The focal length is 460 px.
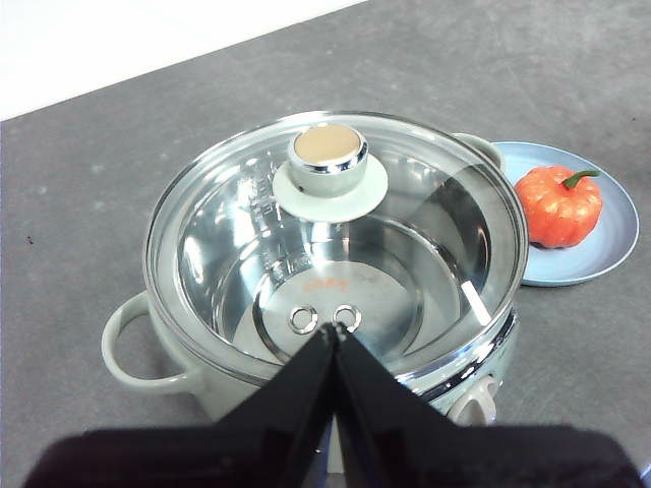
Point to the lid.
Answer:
(336,233)

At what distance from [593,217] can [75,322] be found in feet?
1.565

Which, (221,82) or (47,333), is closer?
(47,333)

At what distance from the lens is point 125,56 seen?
2.334 feet

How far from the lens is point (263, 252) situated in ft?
1.282

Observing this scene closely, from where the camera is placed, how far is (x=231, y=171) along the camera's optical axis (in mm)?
357

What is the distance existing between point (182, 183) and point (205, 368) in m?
0.145

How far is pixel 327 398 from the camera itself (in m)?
0.109

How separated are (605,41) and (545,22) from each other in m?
0.103

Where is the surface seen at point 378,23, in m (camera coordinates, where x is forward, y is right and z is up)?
(0.813, 0.080, 0.388)

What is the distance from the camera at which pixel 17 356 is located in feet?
1.334

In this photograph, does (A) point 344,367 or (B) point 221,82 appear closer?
(A) point 344,367

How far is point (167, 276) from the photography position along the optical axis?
285 mm

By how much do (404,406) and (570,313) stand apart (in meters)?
0.374

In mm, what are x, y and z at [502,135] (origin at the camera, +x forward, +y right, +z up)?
(578, 211, 136)

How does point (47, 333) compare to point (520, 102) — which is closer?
point (47, 333)

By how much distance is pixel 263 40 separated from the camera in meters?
0.798

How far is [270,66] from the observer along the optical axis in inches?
28.82
